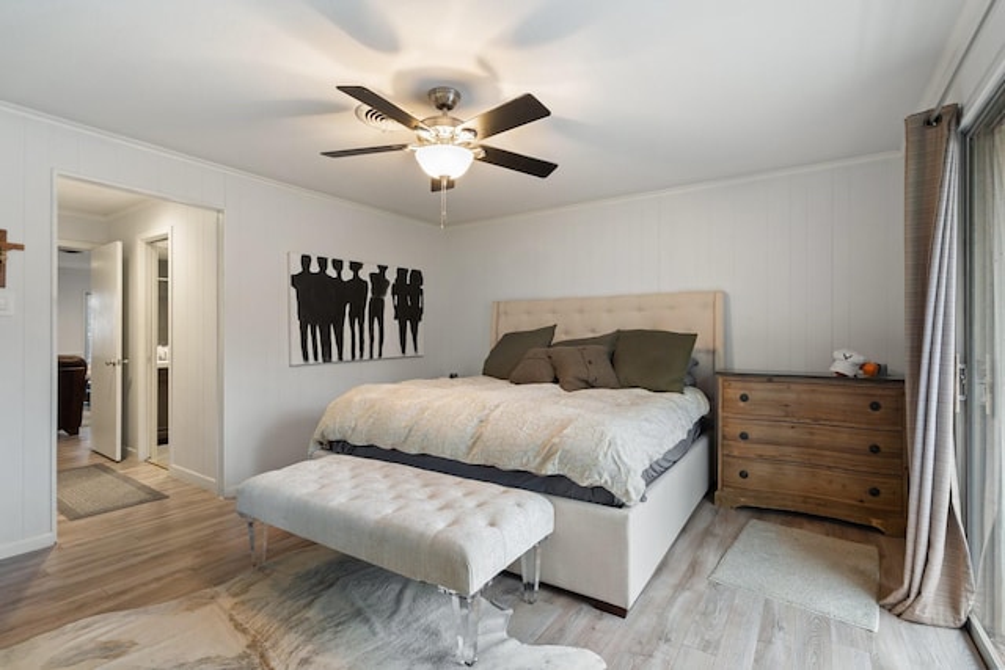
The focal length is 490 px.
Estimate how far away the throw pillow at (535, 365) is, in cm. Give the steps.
Edge pixels: (510, 375), (555, 375)
True size: about 34.0 cm
Apparent size = 555 - 510 = 45 px
Distance from the camera = focal length * true size / apparent size = 490 * 34.0 / 45 = 370.2 cm
